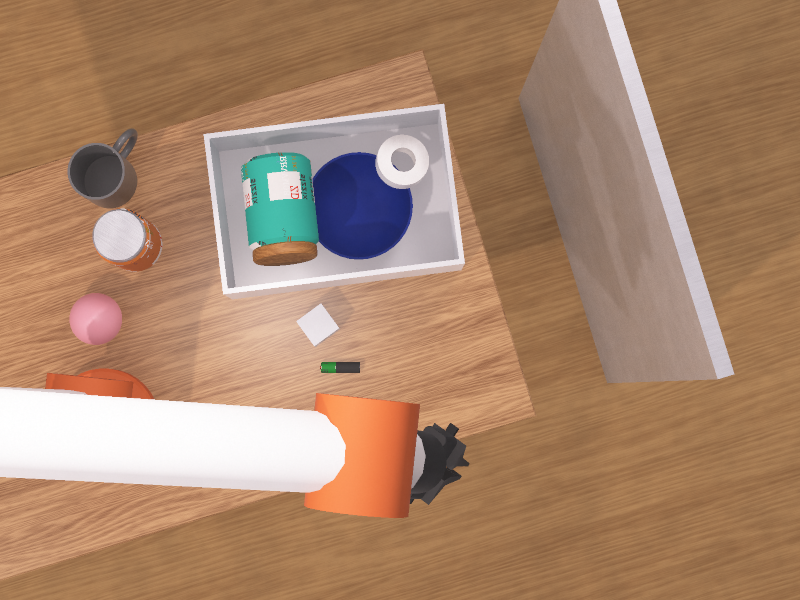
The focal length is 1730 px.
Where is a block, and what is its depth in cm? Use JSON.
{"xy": [318, 325], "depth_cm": 220.9}
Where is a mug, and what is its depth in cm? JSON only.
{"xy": [105, 172], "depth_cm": 225.4}
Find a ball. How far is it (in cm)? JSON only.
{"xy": [95, 318], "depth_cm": 218.2}
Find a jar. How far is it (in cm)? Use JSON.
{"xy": [280, 209], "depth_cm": 212.6}
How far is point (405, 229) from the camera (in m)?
2.203
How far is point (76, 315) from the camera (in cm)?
218.8
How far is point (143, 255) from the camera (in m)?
2.137
